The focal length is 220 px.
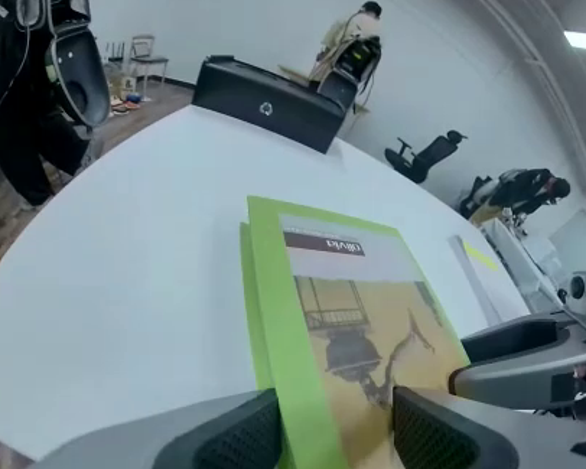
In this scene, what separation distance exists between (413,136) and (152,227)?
371.6cm

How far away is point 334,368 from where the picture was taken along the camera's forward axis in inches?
3.31

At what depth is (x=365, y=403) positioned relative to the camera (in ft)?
0.25

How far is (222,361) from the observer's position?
10.3 centimetres

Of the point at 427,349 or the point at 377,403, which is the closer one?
the point at 377,403

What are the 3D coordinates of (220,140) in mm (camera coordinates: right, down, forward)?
(-95, -122, 283)

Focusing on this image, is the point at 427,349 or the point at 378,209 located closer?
the point at 427,349

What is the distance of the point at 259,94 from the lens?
328 mm

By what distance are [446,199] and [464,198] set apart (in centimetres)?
34.8

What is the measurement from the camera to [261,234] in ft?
0.39

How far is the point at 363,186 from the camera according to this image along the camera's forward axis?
35.6 centimetres

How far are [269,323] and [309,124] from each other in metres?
0.34

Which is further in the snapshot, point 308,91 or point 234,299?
point 308,91

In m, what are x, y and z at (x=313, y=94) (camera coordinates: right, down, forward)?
(0.032, -0.282, 0.419)

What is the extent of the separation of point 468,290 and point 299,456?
346mm

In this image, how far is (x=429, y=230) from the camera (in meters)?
0.36

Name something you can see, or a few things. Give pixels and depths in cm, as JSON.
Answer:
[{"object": "green book", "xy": [344, 351], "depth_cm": 9.0}]

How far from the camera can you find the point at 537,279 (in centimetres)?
99.8
